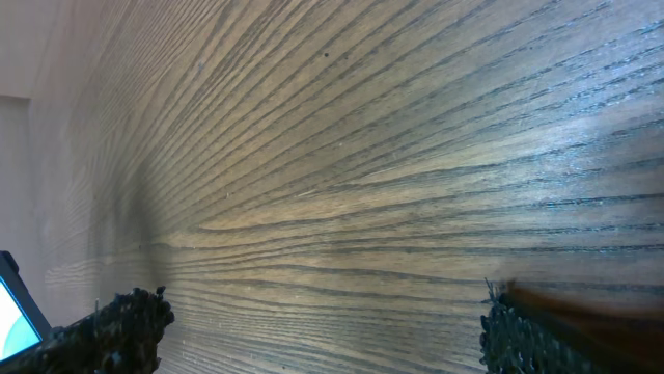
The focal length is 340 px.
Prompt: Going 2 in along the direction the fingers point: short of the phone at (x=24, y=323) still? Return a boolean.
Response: true

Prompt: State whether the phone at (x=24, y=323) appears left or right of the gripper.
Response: left

